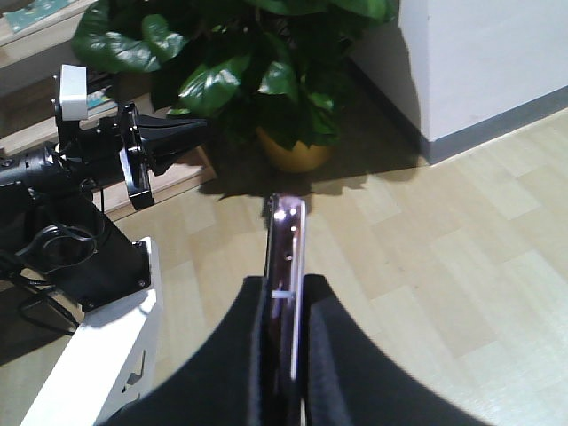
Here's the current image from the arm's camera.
The surface at column 496, row 336 lies at roughly 3.8 feet from the camera.
The Euclidean distance from the surface at column 371, row 335 to the thin glossy black smartphone at column 288, row 232 measures 3.9 feet.
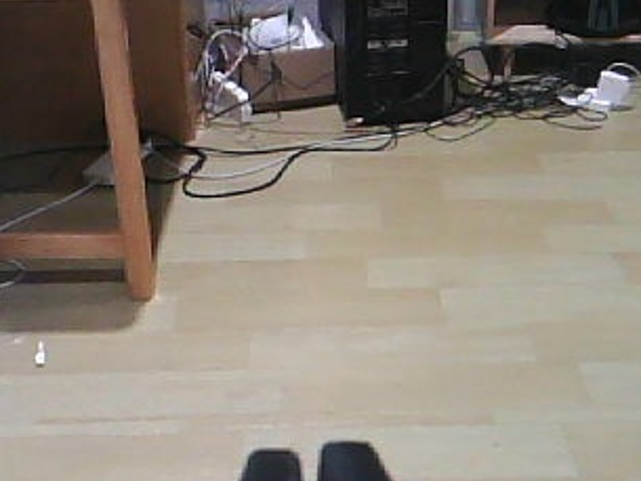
The floor at column 608, row 326 lies at roughly 5.9 feet from the camera.
The Euclidean distance from the surface at column 623, row 141 to the floor at column 608, row 326 measures 2.8 feet.
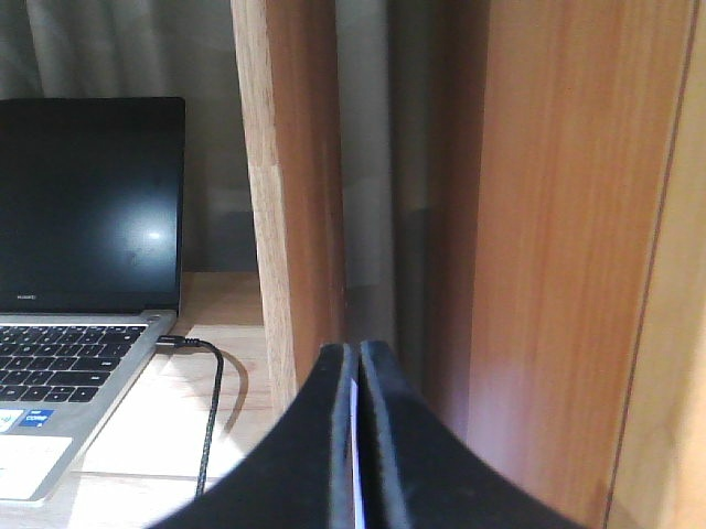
The brown panel at column 574, row 241 lies at roughly 0.9 feet from the camera.
The Euclidean distance from the surface at column 613, row 385 to the surface at column 81, row 375 measures 1.3 feet.
